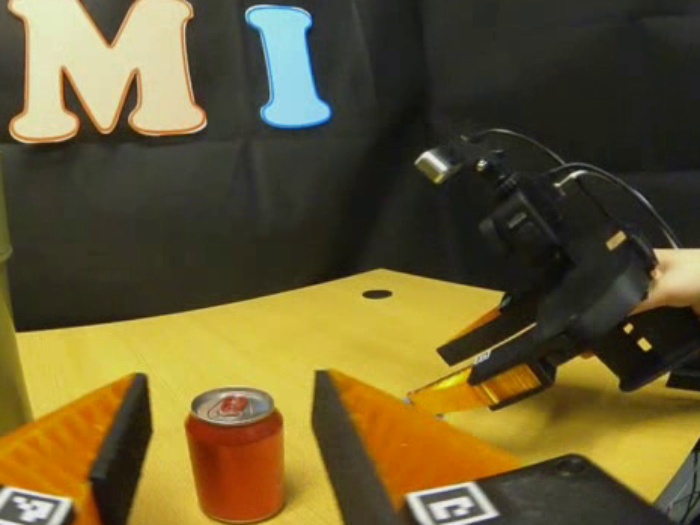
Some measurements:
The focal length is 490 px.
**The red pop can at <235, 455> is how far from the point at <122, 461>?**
Measured in 3D, the distance from the point at <122, 461> to the red pop can at <235, 455> is 5.6in.

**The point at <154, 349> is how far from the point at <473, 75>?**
From the point at <473, 75> to the point at <154, 349> it is 33.7in.

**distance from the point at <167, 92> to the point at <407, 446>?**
The actual distance between the point at <167, 92> and the point at <407, 446> is close to 29.9in.

